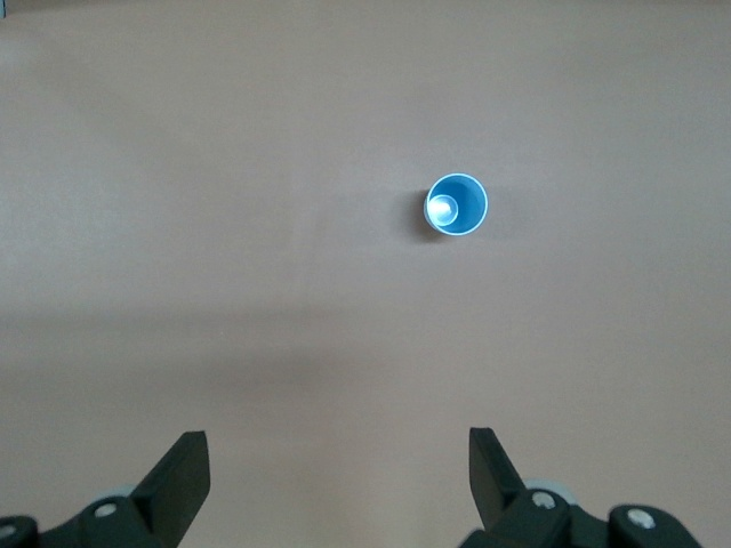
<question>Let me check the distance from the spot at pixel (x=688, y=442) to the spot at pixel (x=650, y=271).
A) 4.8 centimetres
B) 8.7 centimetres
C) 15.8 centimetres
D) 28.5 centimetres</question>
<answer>D</answer>
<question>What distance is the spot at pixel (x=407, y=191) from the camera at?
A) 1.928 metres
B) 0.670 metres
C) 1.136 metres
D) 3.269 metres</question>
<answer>B</answer>
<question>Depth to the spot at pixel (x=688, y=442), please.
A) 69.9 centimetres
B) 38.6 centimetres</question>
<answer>A</answer>
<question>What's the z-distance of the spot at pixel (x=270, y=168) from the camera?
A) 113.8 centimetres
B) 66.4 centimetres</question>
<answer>B</answer>
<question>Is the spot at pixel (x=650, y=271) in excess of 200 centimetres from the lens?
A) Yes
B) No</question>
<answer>B</answer>
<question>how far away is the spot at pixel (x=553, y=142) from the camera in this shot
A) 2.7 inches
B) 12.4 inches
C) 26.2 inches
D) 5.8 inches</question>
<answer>C</answer>
